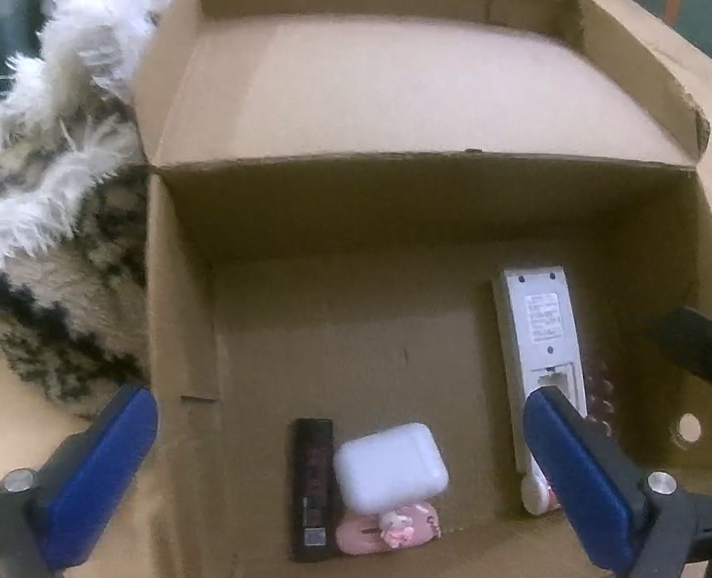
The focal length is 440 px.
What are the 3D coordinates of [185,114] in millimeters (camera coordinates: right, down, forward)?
(-73, -74, 167)

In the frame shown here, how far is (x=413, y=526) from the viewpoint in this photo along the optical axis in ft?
0.66

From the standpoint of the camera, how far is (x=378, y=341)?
0.803 ft

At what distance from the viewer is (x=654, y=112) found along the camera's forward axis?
0.21 m

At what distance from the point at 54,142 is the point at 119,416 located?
0.22 meters

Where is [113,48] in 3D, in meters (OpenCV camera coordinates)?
(-0.126, -0.123, 0.177)

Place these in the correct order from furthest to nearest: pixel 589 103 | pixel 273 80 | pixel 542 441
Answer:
pixel 589 103 → pixel 273 80 → pixel 542 441

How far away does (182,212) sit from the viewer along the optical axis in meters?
0.17

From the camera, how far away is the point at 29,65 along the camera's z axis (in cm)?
22.8

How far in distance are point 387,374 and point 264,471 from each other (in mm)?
86

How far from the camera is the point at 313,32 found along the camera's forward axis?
0.750ft

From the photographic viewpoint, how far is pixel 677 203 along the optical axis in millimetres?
208

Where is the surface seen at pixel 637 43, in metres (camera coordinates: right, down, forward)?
(0.194, -0.162, 0.217)

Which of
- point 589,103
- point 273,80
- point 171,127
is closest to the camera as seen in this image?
point 171,127

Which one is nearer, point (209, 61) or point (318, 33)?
point (209, 61)

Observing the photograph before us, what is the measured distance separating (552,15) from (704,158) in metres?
0.38

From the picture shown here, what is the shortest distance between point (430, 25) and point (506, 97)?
100 mm

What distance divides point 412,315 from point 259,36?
0.19 metres

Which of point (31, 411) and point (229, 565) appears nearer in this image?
point (229, 565)

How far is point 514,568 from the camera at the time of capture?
16.1 centimetres

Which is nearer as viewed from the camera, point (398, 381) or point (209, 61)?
point (209, 61)

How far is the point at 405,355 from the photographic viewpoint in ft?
0.80

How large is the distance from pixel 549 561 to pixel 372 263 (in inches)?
7.40
